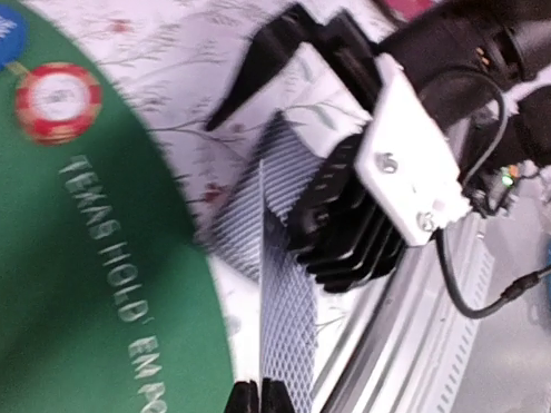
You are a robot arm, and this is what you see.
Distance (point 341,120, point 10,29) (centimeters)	24.0
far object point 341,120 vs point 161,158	point 341,120
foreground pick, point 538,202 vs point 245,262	point 245,262
